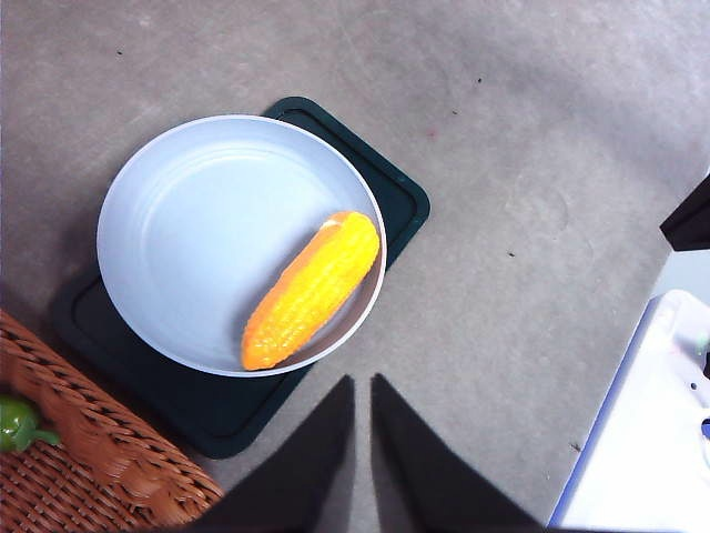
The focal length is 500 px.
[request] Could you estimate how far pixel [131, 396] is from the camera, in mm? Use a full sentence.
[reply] The range from the camera to pixel [131, 396] is 335 millimeters.
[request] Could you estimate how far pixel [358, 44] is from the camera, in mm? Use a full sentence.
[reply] The range from the camera to pixel [358, 44] is 496 millimeters.
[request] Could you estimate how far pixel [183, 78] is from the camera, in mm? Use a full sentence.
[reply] The range from the camera to pixel [183, 78] is 437 millimeters.
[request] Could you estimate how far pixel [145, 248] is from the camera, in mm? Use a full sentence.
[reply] The range from the camera to pixel [145, 248] is 367 millimeters.
